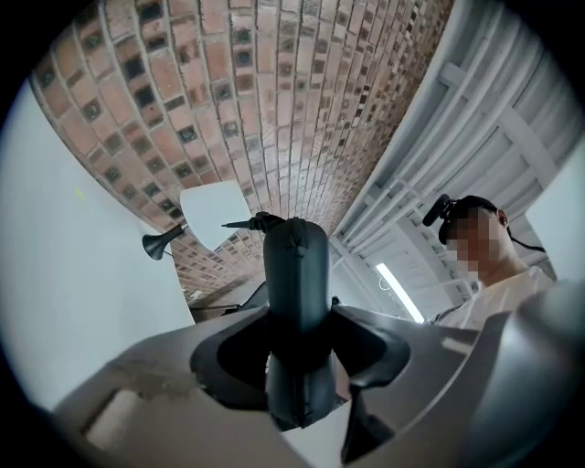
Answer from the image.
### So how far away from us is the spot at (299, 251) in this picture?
Approx. 8.9 centimetres

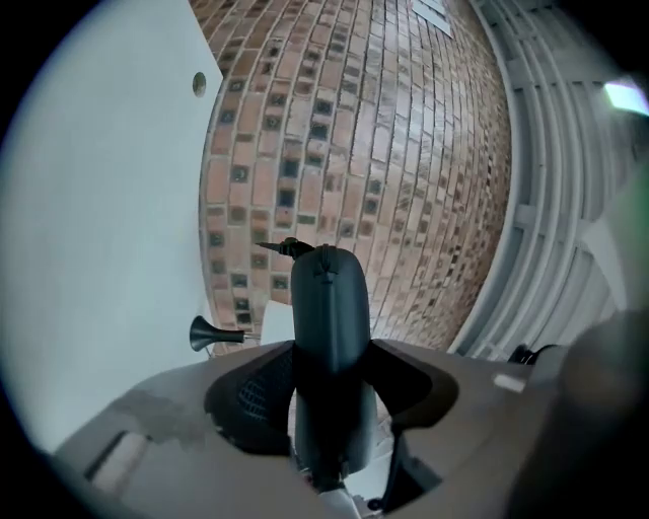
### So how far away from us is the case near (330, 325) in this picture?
Approx. 7.7 centimetres

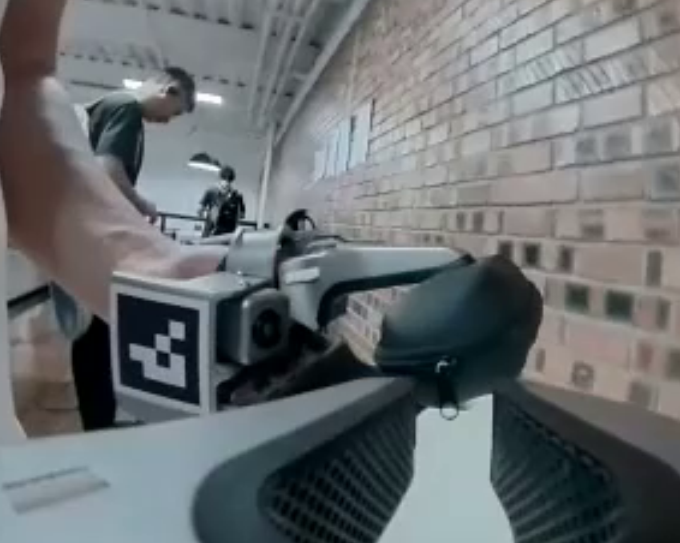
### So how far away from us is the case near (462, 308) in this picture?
Approx. 15.0 centimetres

